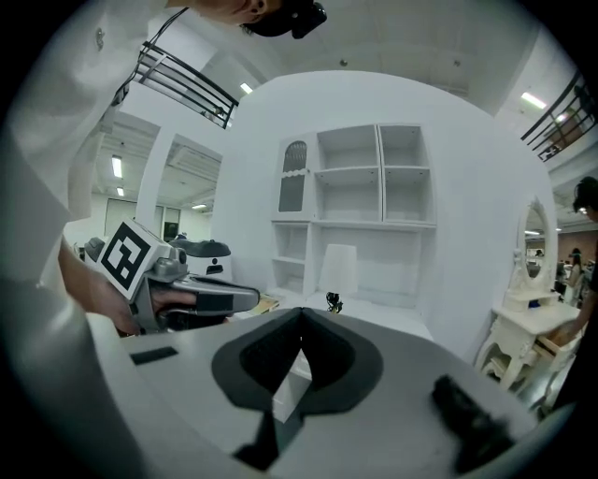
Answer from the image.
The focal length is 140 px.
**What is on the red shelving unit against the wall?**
The shelving unit against the wall is white, not red, and its open shelves look empty.

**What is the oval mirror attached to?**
The white dressing table

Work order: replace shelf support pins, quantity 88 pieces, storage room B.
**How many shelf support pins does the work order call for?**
The work order calls for 88 pieces.

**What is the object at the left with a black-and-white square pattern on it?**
It is a hand-held gripper device with a square marker on it, held by a person.

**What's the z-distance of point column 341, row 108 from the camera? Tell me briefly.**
Looking through the camera, point column 341, row 108 is about 1022 millimetres away.

